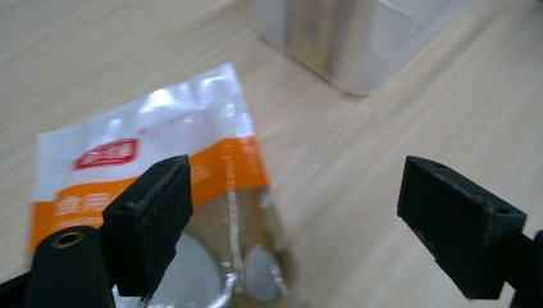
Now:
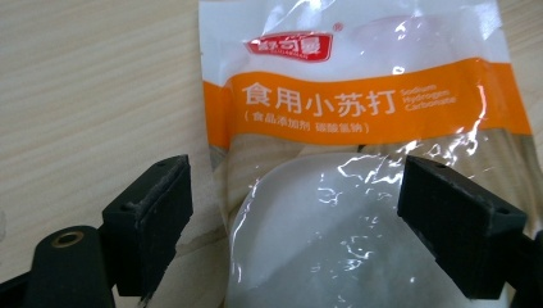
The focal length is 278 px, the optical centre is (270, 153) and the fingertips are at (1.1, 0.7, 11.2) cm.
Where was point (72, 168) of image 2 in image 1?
out of view
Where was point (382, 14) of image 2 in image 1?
[172, 115]
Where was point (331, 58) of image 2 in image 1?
[138, 156]
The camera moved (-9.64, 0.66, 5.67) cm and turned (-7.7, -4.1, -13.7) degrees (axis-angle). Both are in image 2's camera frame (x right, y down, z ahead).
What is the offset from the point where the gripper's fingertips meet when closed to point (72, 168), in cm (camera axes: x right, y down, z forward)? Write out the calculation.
In image 1: out of view, so can't triangulate
Depth by eye ≈ 12.6 cm
Right of the camera = (x − centre x) × depth ÷ focal length = (72 − 270) × 12.6 ÷ 278 = -9.0 cm
Down from the camera = (y − centre y) × depth ÷ focal length = (168 − 153) × 12.6 ÷ 278 = 0.7 cm
From the fingertips = (right, down, depth) − fingertips = (-9.0, 0.7, 12.6) − (1.1, 0.7, 11.2) = (-10.1, 0.0, 1.4) cm
Between the fingers? no
